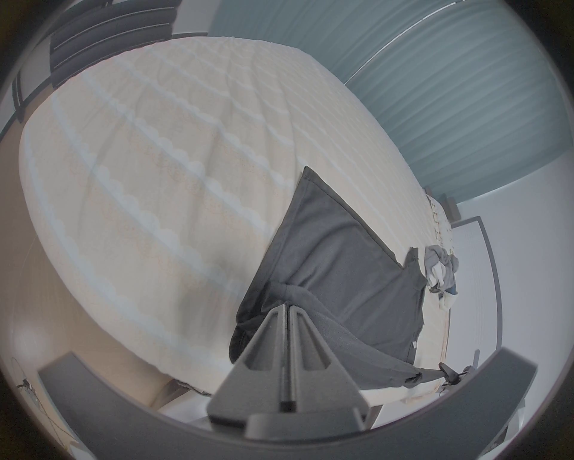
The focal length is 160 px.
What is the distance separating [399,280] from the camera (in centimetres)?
33.5

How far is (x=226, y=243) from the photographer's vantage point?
161 millimetres

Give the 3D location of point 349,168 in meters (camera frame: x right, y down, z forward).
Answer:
(0.155, -0.151, 0.354)

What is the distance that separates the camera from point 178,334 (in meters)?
0.11

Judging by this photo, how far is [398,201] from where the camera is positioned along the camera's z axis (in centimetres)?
51.5

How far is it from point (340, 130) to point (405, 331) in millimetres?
609

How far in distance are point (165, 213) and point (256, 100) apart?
0.889ft

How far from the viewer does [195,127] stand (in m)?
0.17

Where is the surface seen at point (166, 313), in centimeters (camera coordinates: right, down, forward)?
(-11.1, 7.7, 11.1)

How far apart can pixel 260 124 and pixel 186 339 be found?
1.022ft

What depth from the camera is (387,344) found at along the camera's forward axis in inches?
10.00

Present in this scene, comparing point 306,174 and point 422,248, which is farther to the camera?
point 422,248

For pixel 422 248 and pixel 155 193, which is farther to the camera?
pixel 422 248

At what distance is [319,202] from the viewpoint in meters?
0.25

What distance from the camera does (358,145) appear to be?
1.458ft

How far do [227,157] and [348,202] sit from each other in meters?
0.24

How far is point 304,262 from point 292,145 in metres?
0.20

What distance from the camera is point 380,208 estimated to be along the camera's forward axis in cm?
39.1

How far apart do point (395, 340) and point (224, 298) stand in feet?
1.32

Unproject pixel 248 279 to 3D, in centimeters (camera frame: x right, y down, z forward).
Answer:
(-4.1, 5.4, 16.4)

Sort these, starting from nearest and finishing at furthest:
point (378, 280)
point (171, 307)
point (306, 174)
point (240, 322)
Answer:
point (171, 307), point (240, 322), point (306, 174), point (378, 280)

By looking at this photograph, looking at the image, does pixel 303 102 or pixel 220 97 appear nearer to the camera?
pixel 220 97

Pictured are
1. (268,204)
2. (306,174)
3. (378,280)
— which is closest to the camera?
(268,204)
